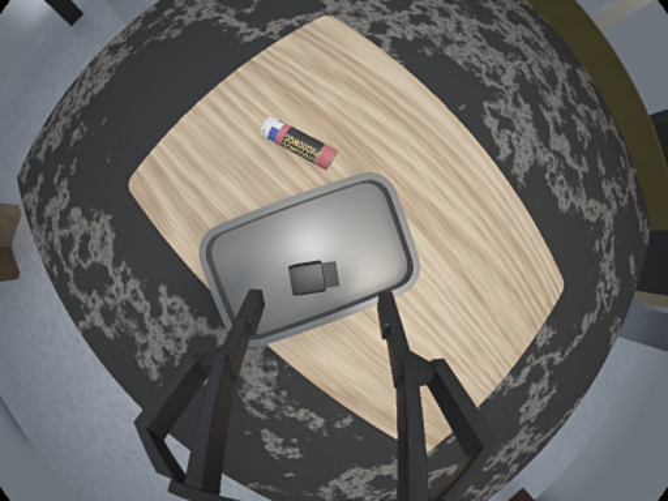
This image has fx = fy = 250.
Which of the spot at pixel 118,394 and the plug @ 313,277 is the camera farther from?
the spot at pixel 118,394
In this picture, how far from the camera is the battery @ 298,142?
about 20.2 centimetres
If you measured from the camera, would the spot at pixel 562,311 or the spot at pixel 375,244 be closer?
the spot at pixel 375,244
